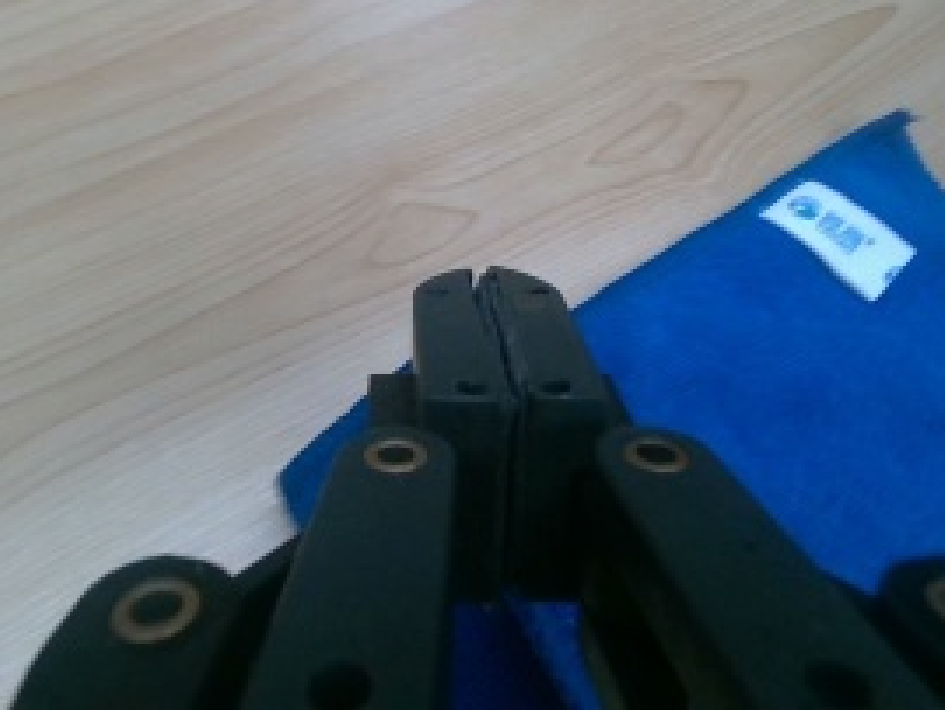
### Can you estimate how long the white label @ [862, 250] is?
3 cm.

### What depth does the camera see the white label @ [862, 250] at?
20 cm.

### Depth estimate for the blue terry microfibre cloth @ [918, 417], please.
18 cm.

